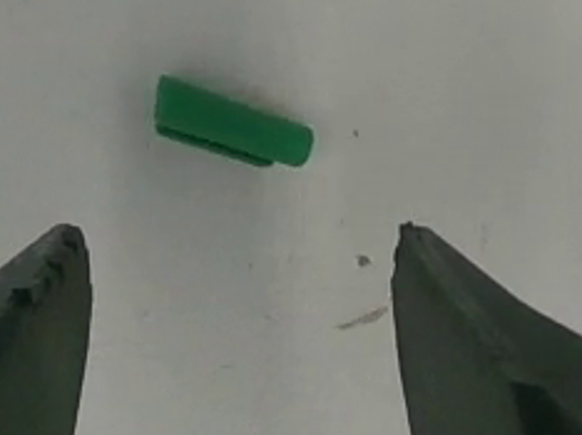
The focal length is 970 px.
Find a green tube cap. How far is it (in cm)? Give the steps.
Position in the image: (195, 118)
Opposite edges: (154, 101), (306, 157)
Size in the image = sqrt((306 - 154)^2 + (157 - 101)^2) = 162 px
True size ≈ 4.1 cm
Distance = focal length * true size / size in the image = 970 * 4.1 / 162 = 24.5 cm
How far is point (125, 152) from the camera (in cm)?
24.0
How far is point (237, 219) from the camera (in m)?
0.251
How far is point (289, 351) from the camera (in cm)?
26.1
